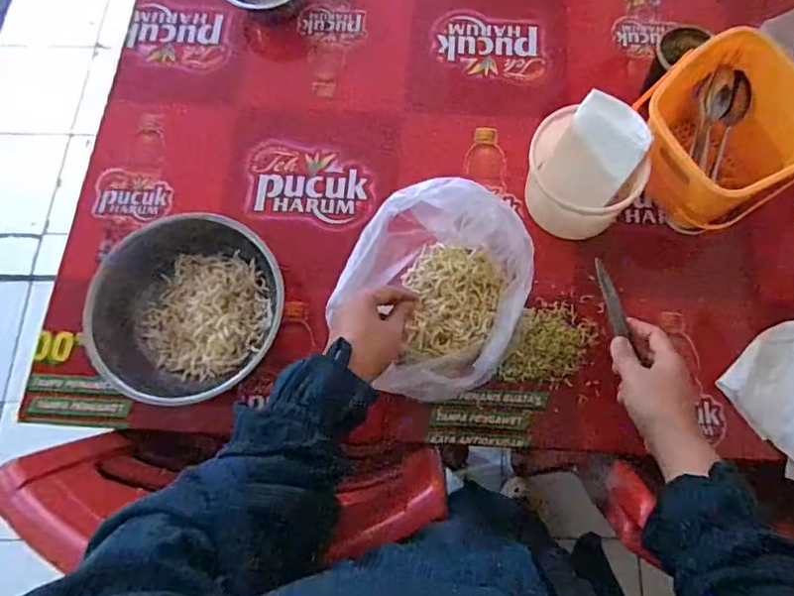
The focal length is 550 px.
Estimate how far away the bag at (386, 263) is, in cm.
59.0
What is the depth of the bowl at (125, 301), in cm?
59.7
